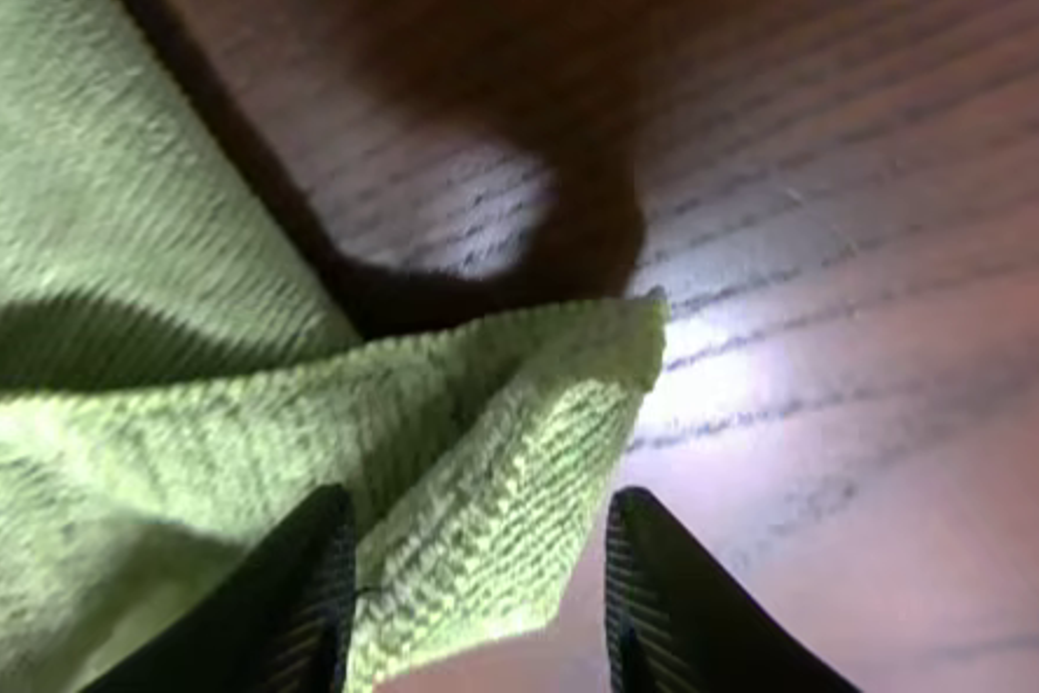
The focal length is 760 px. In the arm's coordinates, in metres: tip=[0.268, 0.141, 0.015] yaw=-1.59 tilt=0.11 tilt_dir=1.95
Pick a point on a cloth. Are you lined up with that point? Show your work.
Cloth: at (59, 378)
Where the gripper would land: (480, 516)
Offset right in the image ≈ -0.066 m
Offset up in the image ≈ 0.007 m
Image right, in the arm's axes = (cos(yaw), sin(yaw)) = (cos(-1.59), sin(-1.59)) = (-0.019, -1.000)
Image up, in the arm's axes = (-sin(yaw), cos(yaw)) = (1.000, -0.019)
Move = offset right × image right + offset up × image up = -0.066 × (-0.019, -1.000) + 0.007 × (1.000, -0.019) = (0.008, 0.066) m
New position = tip + move = (0.268, 0.141) + (0.008, 0.066) = (0.276, 0.207) m
Length of the move = √(0.008² + 0.066²) = 0.066 m
Lined up (within 0.02 m)? 0.066 ≥ 0.02, so no
